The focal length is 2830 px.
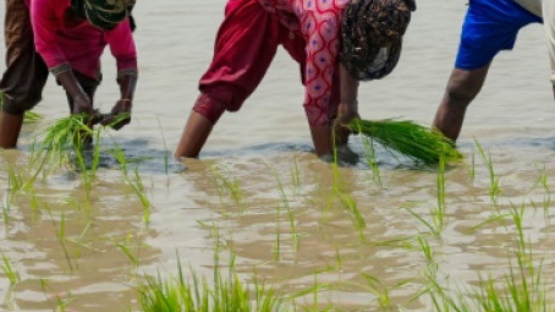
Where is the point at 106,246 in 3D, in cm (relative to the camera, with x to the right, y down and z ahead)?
(-54, 28, 892)

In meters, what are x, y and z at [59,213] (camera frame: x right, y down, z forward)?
(-0.74, 0.20, 9.67)

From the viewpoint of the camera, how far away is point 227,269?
8.52 metres

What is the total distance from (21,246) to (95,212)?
88 cm

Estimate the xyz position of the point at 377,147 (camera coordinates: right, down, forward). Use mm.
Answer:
(404, -35, 11485)

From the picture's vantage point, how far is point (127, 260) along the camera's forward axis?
28.3 ft

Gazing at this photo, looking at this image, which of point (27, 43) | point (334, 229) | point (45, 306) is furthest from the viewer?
point (27, 43)

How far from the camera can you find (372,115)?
40.9 ft

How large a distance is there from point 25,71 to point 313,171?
1251mm

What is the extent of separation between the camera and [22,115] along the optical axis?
37.7ft

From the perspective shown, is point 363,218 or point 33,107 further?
point 33,107

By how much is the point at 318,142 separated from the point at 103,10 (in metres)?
1.19

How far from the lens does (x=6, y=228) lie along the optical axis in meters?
9.29

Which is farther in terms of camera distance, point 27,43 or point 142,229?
point 27,43

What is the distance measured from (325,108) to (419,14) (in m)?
5.74

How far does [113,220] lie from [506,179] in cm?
168

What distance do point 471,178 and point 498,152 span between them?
914 millimetres

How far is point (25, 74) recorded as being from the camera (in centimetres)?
1114

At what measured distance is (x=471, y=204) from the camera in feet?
31.8

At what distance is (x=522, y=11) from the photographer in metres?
10.5

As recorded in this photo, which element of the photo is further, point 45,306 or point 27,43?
point 27,43

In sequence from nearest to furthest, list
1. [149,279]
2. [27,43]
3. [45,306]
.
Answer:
[149,279] → [45,306] → [27,43]

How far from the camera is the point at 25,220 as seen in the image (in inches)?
373
